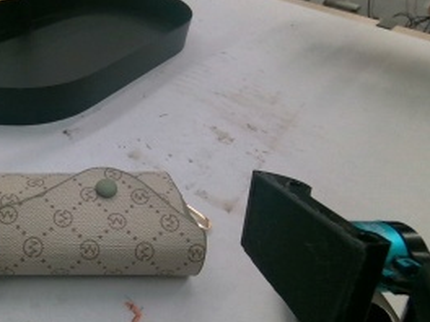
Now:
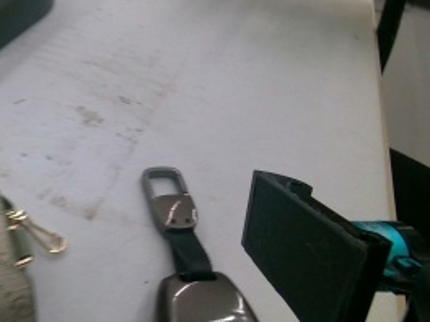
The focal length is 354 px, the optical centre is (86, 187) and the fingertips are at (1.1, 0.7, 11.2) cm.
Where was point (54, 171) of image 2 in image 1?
[196, 171]
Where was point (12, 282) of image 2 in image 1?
[192, 232]
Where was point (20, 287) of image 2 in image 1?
[197, 236]
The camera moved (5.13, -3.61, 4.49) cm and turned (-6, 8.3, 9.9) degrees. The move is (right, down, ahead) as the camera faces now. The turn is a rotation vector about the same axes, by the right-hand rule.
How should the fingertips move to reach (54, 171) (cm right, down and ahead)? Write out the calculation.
Match in image 1: (196, 171)
Lens distortion: small
Corrected for the turn = (196, 171) rotated by (6, -8.3, -9.9) degrees = (136, 121)
Shift in x = 136 - 54 = 82 px
Pixels from centre = 136 - 86 = 50 px
Depth = (focal length · move right - pixels from centre · move ahead) / shift = (354 · 5.13 - 50 · 4.49) / 82 = (1816.02 - 224.5) / 82 = 1591.52 / 82 = 19.4 cm
Right of the camera = (x - centre x) · depth / focal length = (54 - 86) · 19.4 / 354 = -1.8 cm
Down from the camera = (y - centre y) · depth / focal length = (171 - 187) · 19.4 / 354 = -0.9 cm
From the fingertips = (right, down, depth) - fingertips = (-1.8, -0.9, 19.4) - (1.1, 0.7, 11.2) = (-2.9, -1.6, 8.2) cm
Would closing now pinch that exact spot? no
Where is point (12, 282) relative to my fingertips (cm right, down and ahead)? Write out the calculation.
Match in image 1: (192, 232)
Lens distortion: small
Corrected for the turn = (192, 232) rotated by (6, -8.3, -9.9) degrees = (141, 180)
Shift in x = 141 - 12 = 129 px
Pixels from centre = 141 - 86 = 55 px
Depth = (focal length · move right - pixels from centre · move ahead) / shift = (354 · 5.13 - 55 · 4.49) / 129 = (1816.02 - 246.95) / 129 = 1569.07 / 129 = 12.2 cm
Right of the camera = (x - centre x) · depth / focal length = (12 - 86) · 12.2 / 354 = -2.6 cm
Down from the camera = (y - centre y) · depth / focal length = (282 - 187) · 12.2 / 354 = 3.3 cm
From the fingertips = (right, down, depth) - fingertips = (-2.6, 3.3, 12.2) - (1.1, 0.7, 11.2) = (-3.7, 2.6, 1.0) cm
Would closing now pinch that exact spot? no
